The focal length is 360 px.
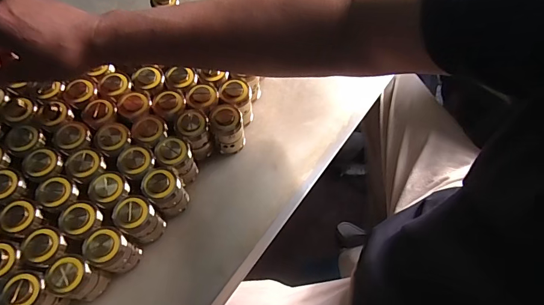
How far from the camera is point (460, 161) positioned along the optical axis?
0.59 meters

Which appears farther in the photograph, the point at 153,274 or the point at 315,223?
the point at 315,223

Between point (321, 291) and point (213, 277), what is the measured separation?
9.82 inches

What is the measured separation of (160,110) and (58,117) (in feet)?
0.38

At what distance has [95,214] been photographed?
36.7 cm

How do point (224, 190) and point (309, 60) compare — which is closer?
point (309, 60)

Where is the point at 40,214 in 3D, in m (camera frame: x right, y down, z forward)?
(-0.242, 0.064, 0.374)

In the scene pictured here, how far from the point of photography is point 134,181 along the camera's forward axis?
1.285 ft

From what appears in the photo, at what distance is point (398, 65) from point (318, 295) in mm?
396

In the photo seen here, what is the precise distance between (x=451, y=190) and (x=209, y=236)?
379mm

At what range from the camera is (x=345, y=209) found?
126.1 centimetres

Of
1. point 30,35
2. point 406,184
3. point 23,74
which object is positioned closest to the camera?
point 30,35

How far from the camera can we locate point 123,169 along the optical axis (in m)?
0.38

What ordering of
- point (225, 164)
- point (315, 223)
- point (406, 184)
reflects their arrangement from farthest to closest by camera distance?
1. point (315, 223)
2. point (406, 184)
3. point (225, 164)

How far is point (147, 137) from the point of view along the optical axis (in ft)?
1.32

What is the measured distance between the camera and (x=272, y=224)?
427 millimetres

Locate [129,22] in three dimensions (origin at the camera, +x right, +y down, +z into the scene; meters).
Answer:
(-0.131, -0.119, 0.329)

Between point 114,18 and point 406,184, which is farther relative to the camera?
point 406,184

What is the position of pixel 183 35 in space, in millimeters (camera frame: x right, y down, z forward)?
(-84, -110, 338)

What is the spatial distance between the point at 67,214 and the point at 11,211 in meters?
0.06

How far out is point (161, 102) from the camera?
1.374ft

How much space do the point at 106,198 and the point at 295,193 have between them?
213 mm

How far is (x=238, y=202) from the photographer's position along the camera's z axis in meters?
0.44
